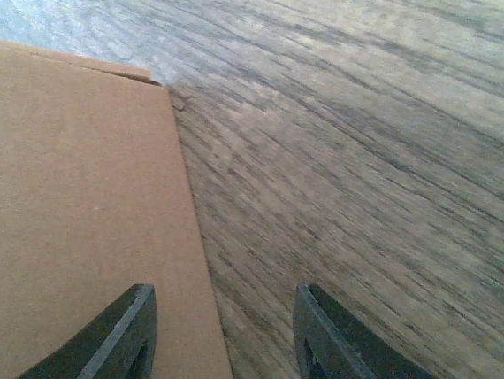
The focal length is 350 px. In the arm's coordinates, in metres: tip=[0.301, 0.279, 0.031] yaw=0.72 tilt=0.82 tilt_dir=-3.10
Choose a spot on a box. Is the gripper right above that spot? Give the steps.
Box: at (66, 206)
Where the gripper would land: (264, 289)
Error right in the picture ≈ -0.025 m
Error up in the picture ≈ 0.027 m
Picture right, in the arm's axes = (cos(yaw), sin(yaw)) = (cos(0.72), sin(0.72)) = (0.752, 0.659)
Picture up, in the arm's axes = (-sin(yaw), cos(yaw)) = (-0.659, 0.752)
Move = error right · picture right + error up · picture up = -0.025 · (0.752, 0.659) + 0.027 · (-0.659, 0.752) = (-0.037, 0.004) m
New position = tip + move = (0.301, 0.279) + (-0.037, 0.004) = (0.264, 0.283) m
Distance to move = √((-0.037)² + 0.004²) = 0.037 m
Lined up (within 0.02 m)? 0.037 ≥ 0.02, so no
